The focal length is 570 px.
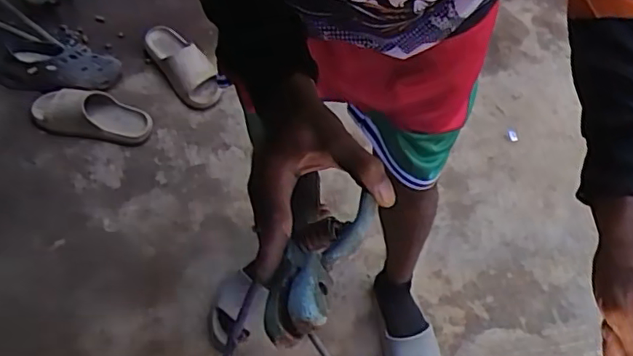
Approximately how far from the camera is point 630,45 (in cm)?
38.5

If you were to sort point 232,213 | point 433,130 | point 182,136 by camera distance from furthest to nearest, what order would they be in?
point 182,136 → point 232,213 → point 433,130

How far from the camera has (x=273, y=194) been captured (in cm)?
40.0

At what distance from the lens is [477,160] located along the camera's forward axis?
1564mm

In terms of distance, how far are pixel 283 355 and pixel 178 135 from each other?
0.68 meters

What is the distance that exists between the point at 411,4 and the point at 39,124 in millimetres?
1372

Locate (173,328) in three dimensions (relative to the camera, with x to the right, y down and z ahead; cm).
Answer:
(-32.1, 33.8, 127.0)

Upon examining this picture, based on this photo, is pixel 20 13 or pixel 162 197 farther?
pixel 20 13

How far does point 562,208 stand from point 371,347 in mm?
644

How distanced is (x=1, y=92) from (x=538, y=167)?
59.08 inches

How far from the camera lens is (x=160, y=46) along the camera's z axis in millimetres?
1635

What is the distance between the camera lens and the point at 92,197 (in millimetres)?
1420

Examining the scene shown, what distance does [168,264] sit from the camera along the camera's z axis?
4.417ft

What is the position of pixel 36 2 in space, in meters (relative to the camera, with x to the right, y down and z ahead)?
(-0.834, -0.523, 1.682)

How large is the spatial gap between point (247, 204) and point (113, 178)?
1.156 ft

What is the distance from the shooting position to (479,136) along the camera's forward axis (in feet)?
5.28

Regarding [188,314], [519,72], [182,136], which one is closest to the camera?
[188,314]

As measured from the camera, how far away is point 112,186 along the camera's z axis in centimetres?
143.9

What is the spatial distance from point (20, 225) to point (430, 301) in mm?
1017

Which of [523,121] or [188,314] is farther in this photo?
[523,121]

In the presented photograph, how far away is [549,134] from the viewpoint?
162.8cm

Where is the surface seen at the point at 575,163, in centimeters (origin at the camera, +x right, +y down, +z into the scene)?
(72.1, -4.1, 157.2)
